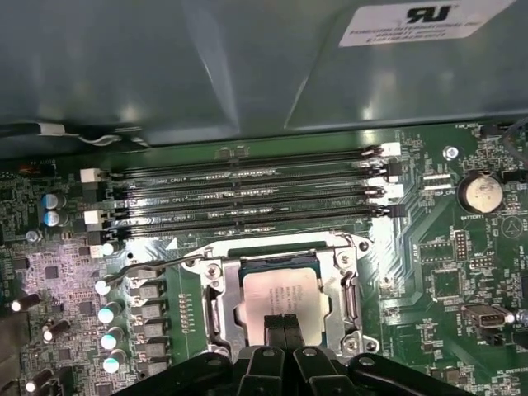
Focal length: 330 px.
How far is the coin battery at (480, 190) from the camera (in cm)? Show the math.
Real span ≈ 2.2 cm
Endpoints: (480, 171), (480, 213)
Span in the image = 213 - 171 = 42 px
Distance = focal length * real span / span in the image = 330 * 2.2 / 42 = 17.3 cm
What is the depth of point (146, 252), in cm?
17.5
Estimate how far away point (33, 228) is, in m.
0.17
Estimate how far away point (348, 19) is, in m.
0.06
